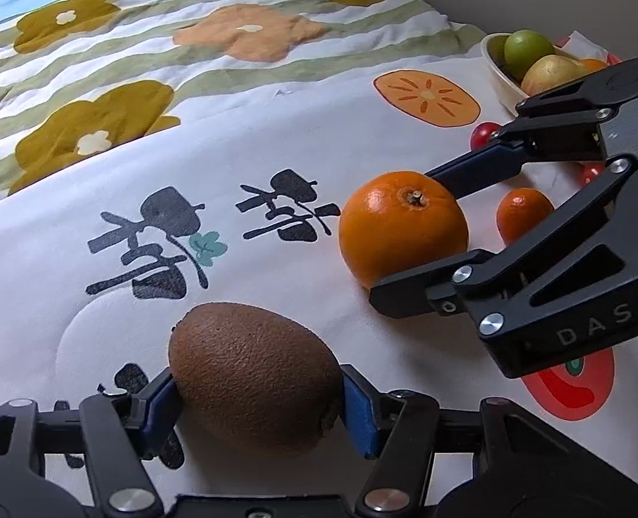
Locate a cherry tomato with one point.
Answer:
[485,135]

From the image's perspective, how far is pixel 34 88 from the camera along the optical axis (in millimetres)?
611

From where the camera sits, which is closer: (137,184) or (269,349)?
(269,349)

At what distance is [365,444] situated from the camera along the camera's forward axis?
10.4 centimetres

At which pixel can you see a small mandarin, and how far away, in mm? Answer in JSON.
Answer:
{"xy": [525, 216], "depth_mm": 206}

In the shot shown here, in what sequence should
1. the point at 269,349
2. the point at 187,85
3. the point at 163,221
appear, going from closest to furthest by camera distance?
the point at 269,349 → the point at 163,221 → the point at 187,85

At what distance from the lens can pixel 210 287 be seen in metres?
0.188

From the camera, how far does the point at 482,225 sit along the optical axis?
0.769 ft

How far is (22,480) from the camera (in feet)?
0.173

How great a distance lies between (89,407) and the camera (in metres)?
0.088

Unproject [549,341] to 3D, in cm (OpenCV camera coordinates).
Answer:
(5.7, 1.9, 9.3)

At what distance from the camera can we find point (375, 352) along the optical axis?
0.179m

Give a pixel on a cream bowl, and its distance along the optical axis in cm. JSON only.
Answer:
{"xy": [496, 71], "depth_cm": 29.2}

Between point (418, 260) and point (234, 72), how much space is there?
57.9 centimetres

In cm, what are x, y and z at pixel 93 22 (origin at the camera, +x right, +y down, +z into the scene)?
(-47.9, -53.9, 75.9)

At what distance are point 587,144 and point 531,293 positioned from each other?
0.094 metres

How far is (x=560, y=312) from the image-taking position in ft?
0.289

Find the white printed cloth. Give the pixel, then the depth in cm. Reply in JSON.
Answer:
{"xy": [47, 248], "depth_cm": 18.9}

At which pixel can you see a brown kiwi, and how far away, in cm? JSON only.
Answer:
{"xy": [256, 375], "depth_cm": 12.1}

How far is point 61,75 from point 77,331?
68.7 centimetres

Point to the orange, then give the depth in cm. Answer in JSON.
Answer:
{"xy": [404, 227], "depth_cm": 17.0}

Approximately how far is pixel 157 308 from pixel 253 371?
77 millimetres

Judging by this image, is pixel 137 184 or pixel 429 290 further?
pixel 137 184
